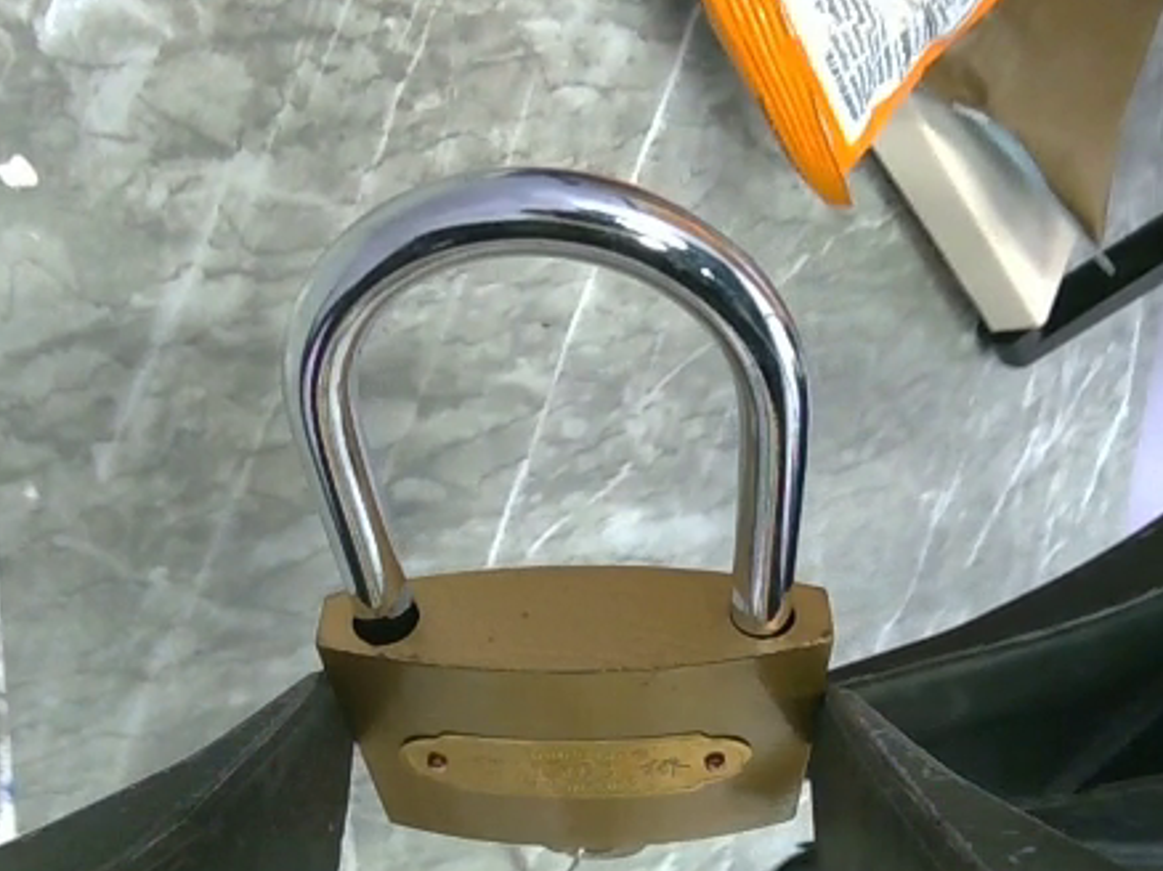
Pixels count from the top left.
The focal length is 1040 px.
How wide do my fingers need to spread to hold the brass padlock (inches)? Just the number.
2.2
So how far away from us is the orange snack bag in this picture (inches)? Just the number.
9.9
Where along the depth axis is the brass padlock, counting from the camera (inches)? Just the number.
5.3
